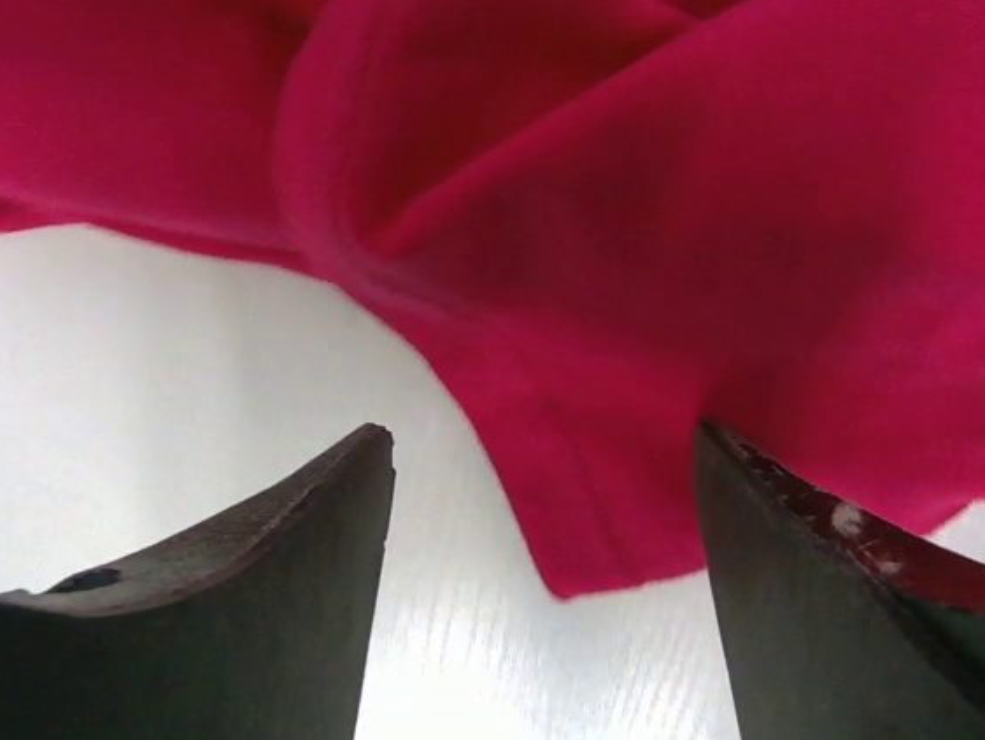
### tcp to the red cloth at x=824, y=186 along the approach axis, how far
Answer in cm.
Something like 2.5 cm.

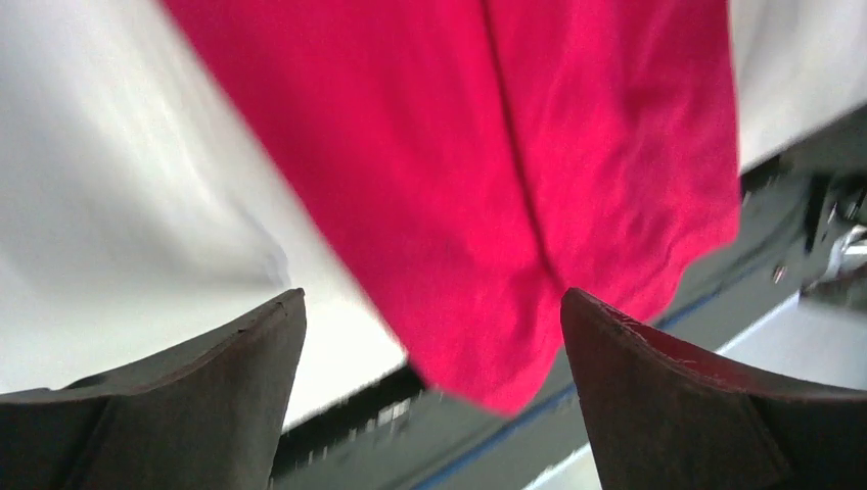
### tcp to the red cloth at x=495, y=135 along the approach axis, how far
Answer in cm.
Something like 6.0 cm.

